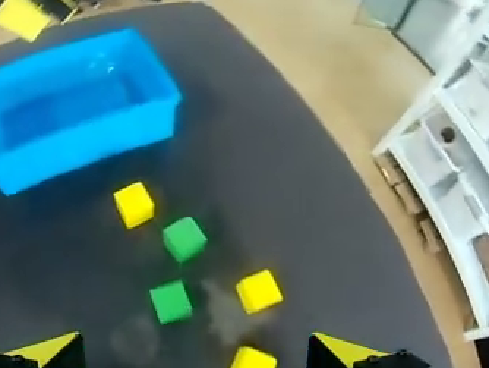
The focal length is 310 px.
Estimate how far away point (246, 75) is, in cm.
43.6
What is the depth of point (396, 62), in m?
1.915
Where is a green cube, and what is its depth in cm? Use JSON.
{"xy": [172, 302], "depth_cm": 26.3}
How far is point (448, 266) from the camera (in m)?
1.231
